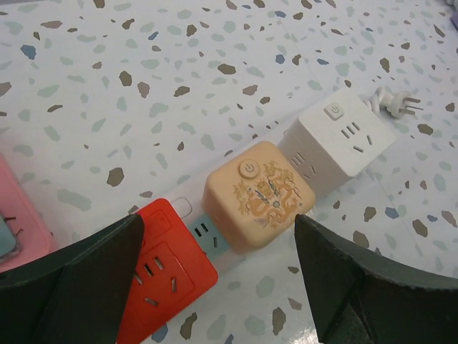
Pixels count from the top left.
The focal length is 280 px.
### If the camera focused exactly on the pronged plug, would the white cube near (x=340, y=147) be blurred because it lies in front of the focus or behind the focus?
in front of the focus

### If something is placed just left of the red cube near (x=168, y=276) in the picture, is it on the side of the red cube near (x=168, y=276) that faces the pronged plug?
no

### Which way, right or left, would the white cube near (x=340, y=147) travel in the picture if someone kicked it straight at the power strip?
left

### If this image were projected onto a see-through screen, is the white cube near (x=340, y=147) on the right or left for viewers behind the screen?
left

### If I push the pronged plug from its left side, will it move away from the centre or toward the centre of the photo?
away from the centre

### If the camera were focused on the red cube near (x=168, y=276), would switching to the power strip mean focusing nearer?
no

